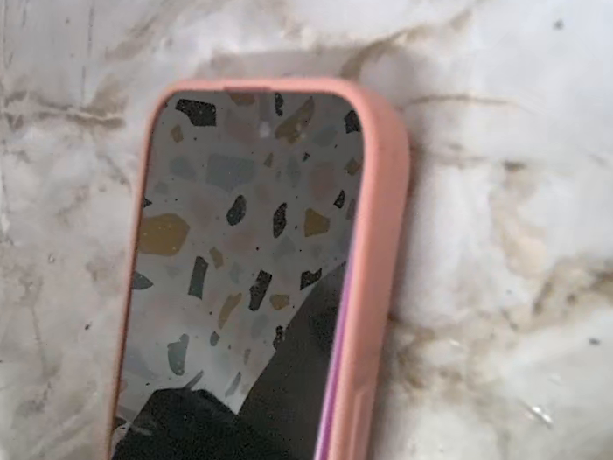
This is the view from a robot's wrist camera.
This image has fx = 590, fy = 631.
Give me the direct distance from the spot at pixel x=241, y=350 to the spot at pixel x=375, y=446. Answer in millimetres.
31
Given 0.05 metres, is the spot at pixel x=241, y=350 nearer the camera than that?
no
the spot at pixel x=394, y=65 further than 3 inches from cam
yes
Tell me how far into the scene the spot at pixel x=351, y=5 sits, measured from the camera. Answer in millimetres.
120
